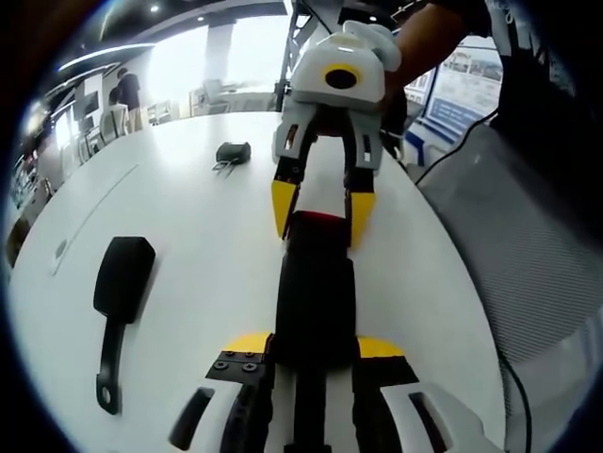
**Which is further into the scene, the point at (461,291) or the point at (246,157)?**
The point at (246,157) lies farther out.

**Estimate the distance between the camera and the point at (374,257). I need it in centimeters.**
It's about 19 cm away.

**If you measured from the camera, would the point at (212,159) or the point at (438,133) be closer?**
The point at (212,159) is nearer the lens.

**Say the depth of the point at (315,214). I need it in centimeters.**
17 cm or so.

